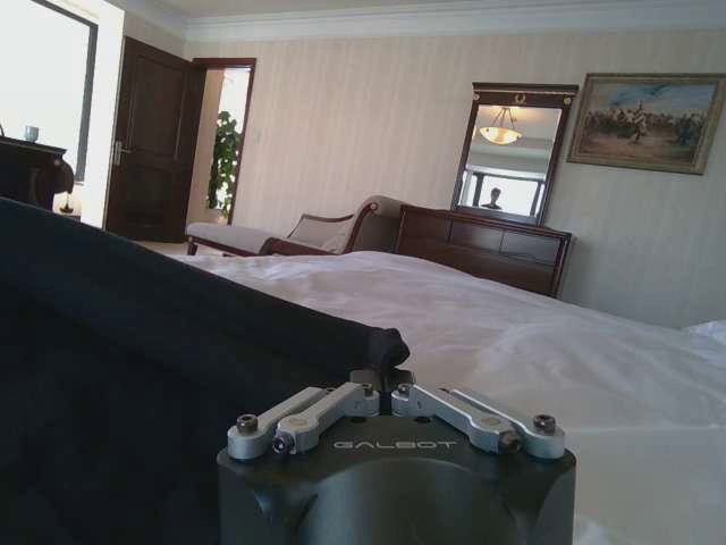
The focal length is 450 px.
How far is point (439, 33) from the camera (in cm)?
355.0
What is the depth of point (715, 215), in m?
2.724
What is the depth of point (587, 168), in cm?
306.3
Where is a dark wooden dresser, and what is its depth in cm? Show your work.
Pixel: (515, 254)
Edges: (400, 228), (563, 265)
Size in the image = sqrt((563 - 400)**2 + (265 - 228)**2) = 167 px
True size ~ 111.4 cm
Depth = focal length * true size / size in the image = 450 * 111.4 / 167 = 300.2 cm
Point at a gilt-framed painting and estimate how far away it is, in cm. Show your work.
Pixel: (651, 122)
Edges: (642, 168), (652, 74)
Size in the image = sqrt((652 - 642)**2 + (168 - 74)**2) = 95 px
True size ~ 60.1 cm
Depth = focal length * true size / size in the image = 450 * 60.1 / 95 = 284.7 cm
